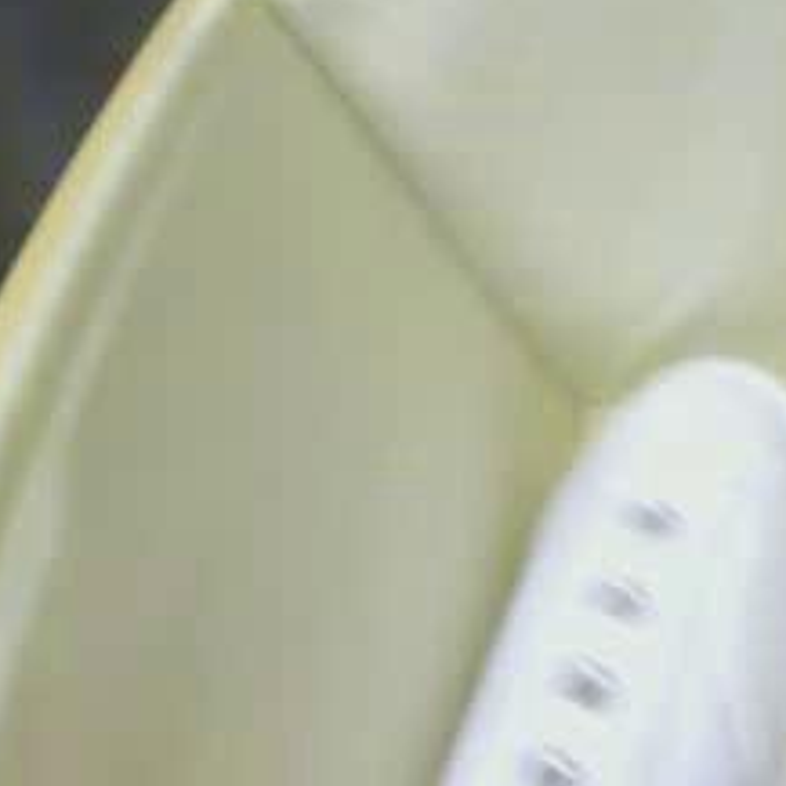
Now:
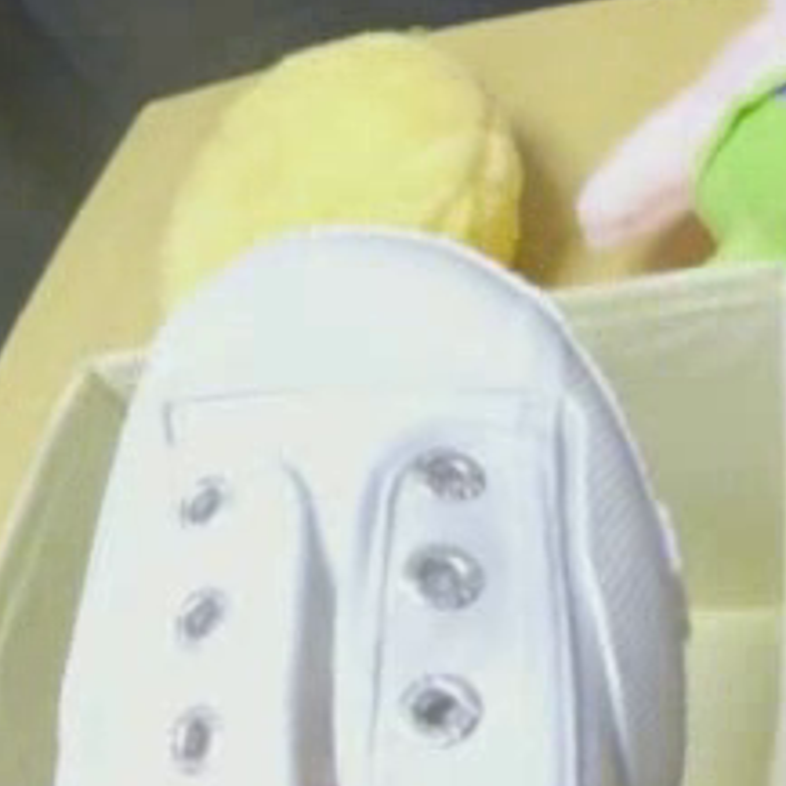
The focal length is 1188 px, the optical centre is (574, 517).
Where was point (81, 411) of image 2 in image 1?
[212, 43]
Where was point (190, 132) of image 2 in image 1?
out of view
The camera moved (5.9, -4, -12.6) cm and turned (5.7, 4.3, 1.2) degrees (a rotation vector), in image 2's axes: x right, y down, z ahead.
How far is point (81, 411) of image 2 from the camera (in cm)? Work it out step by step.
Match in image 1: (212, 43)
Lens distortion: too large to triangulate
Estimated depth ≈ 29.0 cm
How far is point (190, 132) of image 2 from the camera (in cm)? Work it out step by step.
Match in image 1: out of view, so can't triangulate
Estimated depth ≈ 67.5 cm
